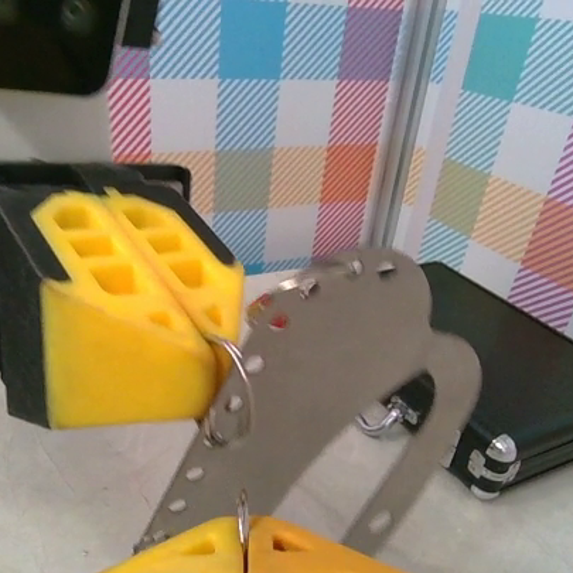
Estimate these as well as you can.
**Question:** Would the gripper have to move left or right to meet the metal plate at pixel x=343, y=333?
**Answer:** Right.

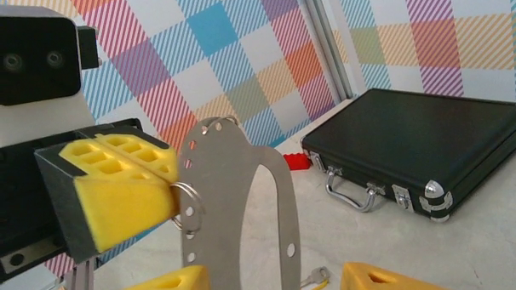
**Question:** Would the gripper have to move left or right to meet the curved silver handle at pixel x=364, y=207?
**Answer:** Right.

